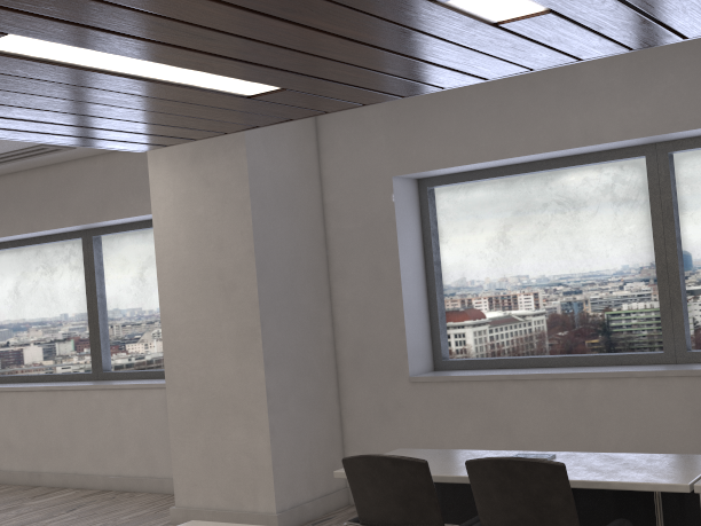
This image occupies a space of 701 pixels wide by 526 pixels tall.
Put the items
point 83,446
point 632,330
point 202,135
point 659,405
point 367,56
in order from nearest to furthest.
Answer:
point 367,56
point 202,135
point 659,405
point 632,330
point 83,446

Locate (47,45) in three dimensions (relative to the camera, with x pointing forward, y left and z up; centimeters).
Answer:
(340, 102, 74)

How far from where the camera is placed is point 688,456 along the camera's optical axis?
4136 mm

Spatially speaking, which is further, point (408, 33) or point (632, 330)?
point (632, 330)

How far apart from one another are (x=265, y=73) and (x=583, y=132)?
118 inches

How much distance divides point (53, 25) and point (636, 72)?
4153 mm

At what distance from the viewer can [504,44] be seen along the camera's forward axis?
13.0 feet

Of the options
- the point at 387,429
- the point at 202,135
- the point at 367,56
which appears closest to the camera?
the point at 367,56

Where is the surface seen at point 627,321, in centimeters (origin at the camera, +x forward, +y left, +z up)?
(678, -182, -39)

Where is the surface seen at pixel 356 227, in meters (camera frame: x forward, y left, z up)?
(7.40, -0.04, 0.26)

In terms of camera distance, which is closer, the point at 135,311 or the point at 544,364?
the point at 544,364

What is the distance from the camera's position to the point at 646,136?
6.26 meters

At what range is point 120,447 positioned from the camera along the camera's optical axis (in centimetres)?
874

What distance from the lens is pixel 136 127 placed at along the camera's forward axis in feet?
16.6

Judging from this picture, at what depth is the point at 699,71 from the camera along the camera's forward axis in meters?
6.09

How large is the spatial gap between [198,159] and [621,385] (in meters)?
3.19

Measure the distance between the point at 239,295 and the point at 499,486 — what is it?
3.55 m

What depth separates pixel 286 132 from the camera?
724 centimetres

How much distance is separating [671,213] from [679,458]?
2791 millimetres

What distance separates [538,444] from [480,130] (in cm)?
211

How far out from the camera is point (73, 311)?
31.6 feet

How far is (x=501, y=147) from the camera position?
678cm

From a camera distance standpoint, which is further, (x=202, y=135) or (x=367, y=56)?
(x=202, y=135)
